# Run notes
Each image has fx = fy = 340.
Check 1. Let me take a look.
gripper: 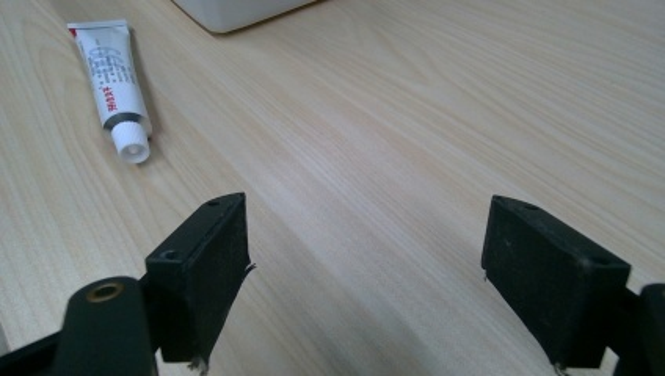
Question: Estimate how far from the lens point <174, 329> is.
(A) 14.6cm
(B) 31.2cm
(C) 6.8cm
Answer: (C) 6.8cm

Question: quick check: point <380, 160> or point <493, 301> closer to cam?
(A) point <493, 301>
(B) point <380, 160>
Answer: (A) point <493, 301>

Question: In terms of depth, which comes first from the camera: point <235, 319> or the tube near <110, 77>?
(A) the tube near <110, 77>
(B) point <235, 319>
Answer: (B) point <235, 319>

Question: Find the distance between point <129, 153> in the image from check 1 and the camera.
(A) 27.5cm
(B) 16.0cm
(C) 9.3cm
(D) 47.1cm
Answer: (B) 16.0cm

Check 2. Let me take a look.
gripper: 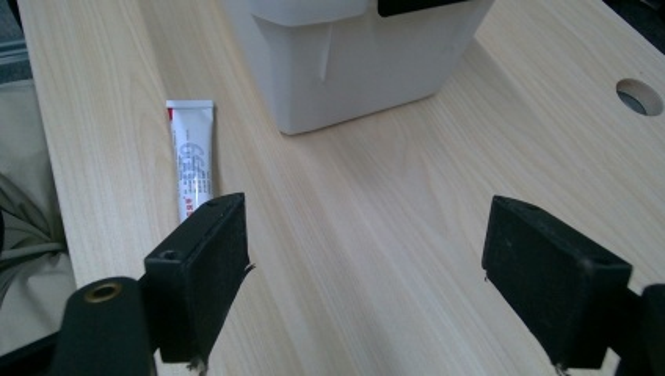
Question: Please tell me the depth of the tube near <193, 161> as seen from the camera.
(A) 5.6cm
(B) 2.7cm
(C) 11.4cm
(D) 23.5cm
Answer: (D) 23.5cm

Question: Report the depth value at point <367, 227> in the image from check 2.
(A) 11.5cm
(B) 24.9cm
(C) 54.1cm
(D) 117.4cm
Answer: (B) 24.9cm

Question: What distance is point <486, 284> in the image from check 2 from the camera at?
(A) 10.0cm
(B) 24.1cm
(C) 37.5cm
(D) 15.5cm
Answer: (B) 24.1cm

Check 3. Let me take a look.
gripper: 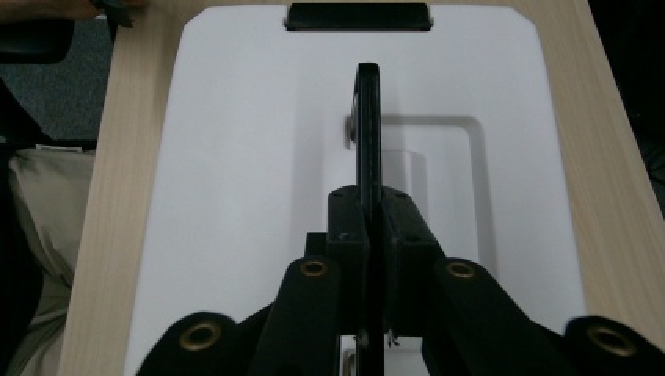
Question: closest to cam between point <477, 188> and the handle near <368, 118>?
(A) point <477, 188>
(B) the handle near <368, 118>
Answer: (B) the handle near <368, 118>

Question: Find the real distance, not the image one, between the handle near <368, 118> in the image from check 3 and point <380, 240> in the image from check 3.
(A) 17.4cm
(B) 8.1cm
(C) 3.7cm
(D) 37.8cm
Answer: (C) 3.7cm

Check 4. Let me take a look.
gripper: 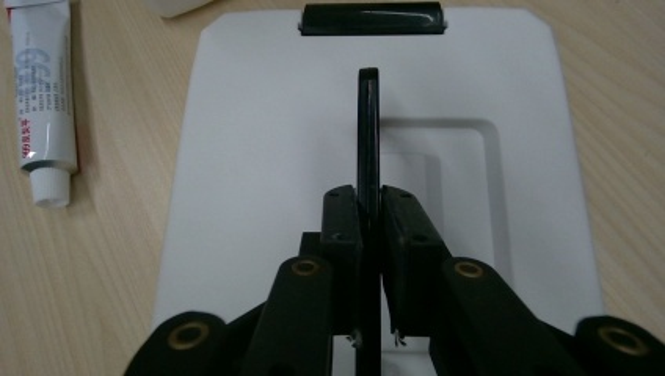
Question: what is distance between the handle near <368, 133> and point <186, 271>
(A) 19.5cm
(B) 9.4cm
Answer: (B) 9.4cm

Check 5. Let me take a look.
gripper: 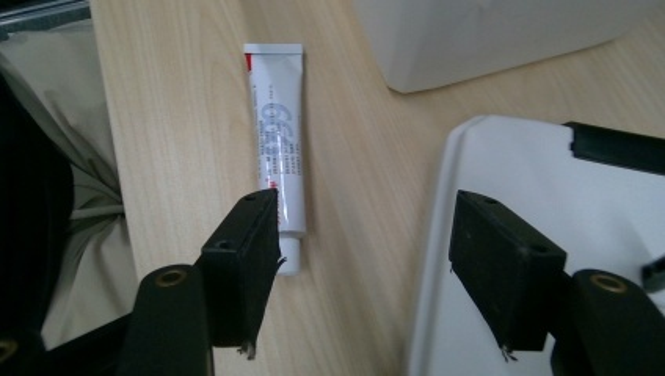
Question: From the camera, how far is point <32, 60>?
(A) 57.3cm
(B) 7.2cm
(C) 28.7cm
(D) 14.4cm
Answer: (C) 28.7cm

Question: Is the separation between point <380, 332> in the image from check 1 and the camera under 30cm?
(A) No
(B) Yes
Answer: (B) Yes

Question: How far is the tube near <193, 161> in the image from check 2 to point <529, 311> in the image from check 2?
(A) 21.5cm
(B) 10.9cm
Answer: (A) 21.5cm

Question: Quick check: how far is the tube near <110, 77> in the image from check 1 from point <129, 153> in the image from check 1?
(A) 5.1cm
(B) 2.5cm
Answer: (A) 5.1cm

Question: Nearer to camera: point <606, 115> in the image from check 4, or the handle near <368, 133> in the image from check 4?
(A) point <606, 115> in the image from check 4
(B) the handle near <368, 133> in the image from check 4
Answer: (B) the handle near <368, 133> in the image from check 4

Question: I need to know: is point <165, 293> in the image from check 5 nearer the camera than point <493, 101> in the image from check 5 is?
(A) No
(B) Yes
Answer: (B) Yes

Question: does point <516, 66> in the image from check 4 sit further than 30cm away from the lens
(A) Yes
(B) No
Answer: (B) No

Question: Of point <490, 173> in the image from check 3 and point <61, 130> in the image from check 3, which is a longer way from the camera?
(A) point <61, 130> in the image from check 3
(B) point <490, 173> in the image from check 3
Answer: (A) point <61, 130> in the image from check 3

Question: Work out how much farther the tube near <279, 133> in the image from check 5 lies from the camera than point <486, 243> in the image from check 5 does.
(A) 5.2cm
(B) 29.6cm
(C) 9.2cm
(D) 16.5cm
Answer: (C) 9.2cm

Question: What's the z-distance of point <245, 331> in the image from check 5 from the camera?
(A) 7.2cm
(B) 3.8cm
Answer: (A) 7.2cm

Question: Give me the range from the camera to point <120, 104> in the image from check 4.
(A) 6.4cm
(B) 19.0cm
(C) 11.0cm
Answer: (B) 19.0cm

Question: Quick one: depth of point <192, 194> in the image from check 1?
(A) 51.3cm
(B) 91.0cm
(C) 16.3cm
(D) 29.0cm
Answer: (C) 16.3cm

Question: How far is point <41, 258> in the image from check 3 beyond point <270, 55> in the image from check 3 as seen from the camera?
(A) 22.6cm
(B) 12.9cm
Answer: (A) 22.6cm

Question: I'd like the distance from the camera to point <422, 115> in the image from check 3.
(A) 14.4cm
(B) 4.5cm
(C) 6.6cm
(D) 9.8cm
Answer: (A) 14.4cm

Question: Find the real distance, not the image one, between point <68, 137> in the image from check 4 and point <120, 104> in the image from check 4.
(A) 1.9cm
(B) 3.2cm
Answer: (B) 3.2cm

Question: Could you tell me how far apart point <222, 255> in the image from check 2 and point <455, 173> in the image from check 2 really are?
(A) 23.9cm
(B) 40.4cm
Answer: (A) 23.9cm

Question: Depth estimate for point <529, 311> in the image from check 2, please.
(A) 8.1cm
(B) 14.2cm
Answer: (A) 8.1cm

